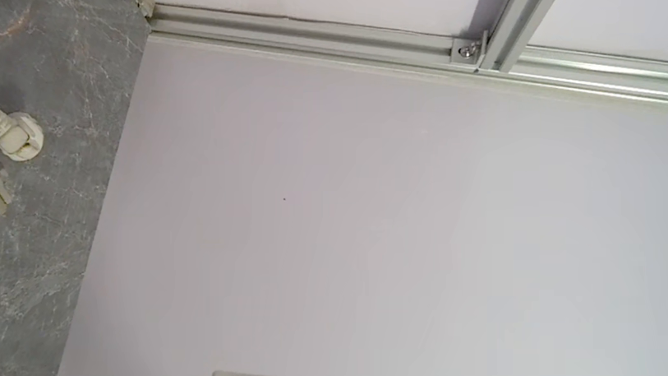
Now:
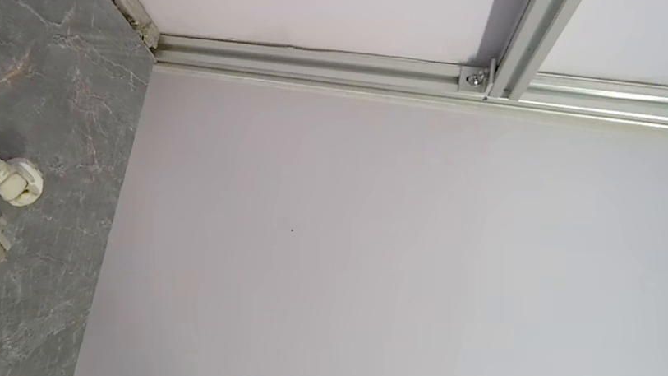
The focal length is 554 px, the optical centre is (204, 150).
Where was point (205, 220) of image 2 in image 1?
[199, 188]
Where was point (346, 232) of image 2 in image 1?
[338, 201]
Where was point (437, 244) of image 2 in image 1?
[427, 213]
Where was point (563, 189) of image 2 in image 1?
[549, 160]
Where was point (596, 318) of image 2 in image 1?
[578, 284]
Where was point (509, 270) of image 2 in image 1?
[496, 237]
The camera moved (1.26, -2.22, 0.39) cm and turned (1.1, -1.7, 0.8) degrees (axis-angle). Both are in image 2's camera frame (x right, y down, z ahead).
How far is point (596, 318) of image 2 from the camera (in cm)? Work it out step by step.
Match in image 1: (578, 284)
Lens distortion: small, but non-square pixels can throw off triangulation
Depth: about 53.7 cm
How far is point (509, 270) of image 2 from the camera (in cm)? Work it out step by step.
Match in image 1: (496, 237)
Lens distortion: small, but non-square pixels can throw off triangulation
Depth: about 56.7 cm
